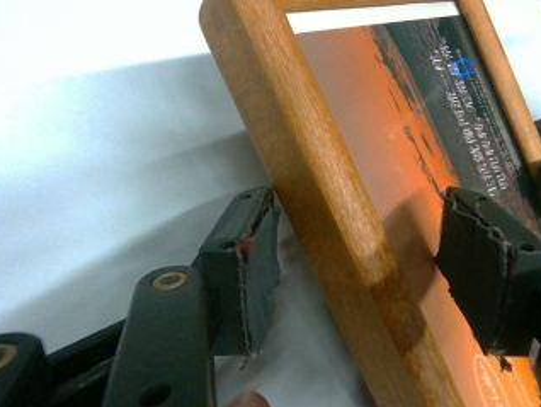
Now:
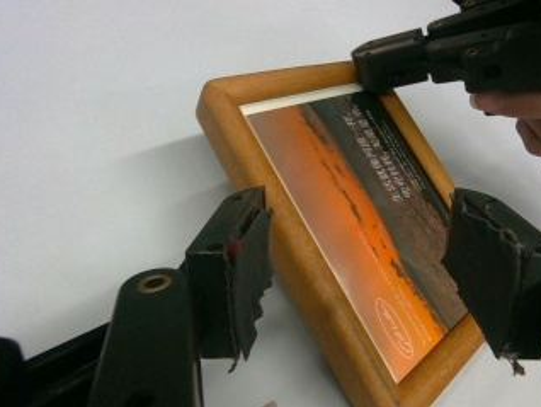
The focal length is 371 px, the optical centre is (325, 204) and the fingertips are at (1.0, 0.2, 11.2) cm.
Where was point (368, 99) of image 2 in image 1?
[459, 30]
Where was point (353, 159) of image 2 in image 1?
[442, 127]
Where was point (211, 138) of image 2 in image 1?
[228, 68]
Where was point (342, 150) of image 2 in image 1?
[430, 112]
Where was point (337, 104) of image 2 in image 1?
[422, 34]
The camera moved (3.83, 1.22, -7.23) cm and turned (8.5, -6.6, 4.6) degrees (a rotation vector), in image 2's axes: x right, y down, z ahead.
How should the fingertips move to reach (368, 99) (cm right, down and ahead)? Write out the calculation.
Same point in image 1: (459, 30)
Lens distortion: small
Without the rotation = (459, 30) rotated by (-8.5, 6.6, -4.6) degrees = (488, 75)
Parallax in x = 488 - 368 = 120 px
Pixels from centre = 488 - 325 = 163 px
Depth = (focal length * move right - pixels from centre * move ahead) / parallax = (371 * 3.83 - 163 * (-7.23)) / 120 = (1420.93 - (-1178.49)) / 120 = 2599.42 / 120 = 21.7 cm
Right of the camera = (x - centre x) * depth / focal length = (368 - 325) * 21.7 / 371 = 2.5 cm
Down from the camera = (y - centre y) * depth / focal length = (99 - 204) * 21.7 / 371 = -6.1 cm
Offset = (right, down, depth) - fingertips = (2.5, -6.1, 21.7) - (1.0, 0.2, 11.2) = (1.5, -6.3, 10.5) cm
Between the fingers? no
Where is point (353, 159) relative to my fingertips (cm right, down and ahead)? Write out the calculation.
Same point in image 1: (442, 127)
Lens distortion: small
Without the rotation = (442, 127) rotated by (-8.5, 6.6, -4.6) degrees = (483, 170)
Parallax in x = 483 - 353 = 130 px
Pixels from centre = 483 - 325 = 158 px
Depth = (focal length * move right - pixels from centre * move ahead) / parallax = (371 * 3.83 - 158 * (-7.23)) / 130 = (1420.93 - (-1142.34)) / 130 = 2563.27 / 130 = 19.7 cm
Right of the camera = (x - centre x) * depth / focal length = (353 - 325) * 19.7 / 371 = 1.5 cm
Down from the camera = (y - centre y) * depth / focal length = (159 - 204) * 19.7 / 371 = -2.4 cm
Offset = (right, down, depth) - fingertips = (1.5, -2.4, 19.7) - (1.0, 0.2, 11.2) = (0.5, -2.6, 8.5) cm
Between the fingers? no
